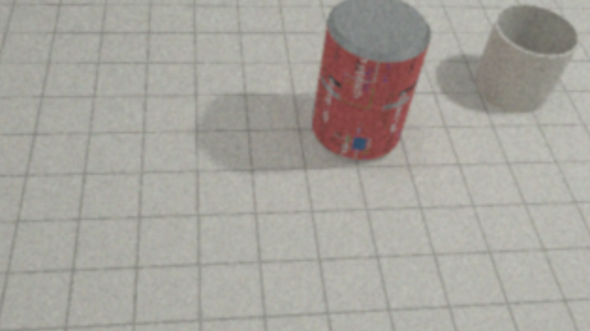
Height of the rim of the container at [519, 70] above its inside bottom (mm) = 59 mm
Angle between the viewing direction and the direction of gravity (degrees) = 41°
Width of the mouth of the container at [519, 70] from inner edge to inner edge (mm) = 67 mm
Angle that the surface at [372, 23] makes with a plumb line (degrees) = 90°
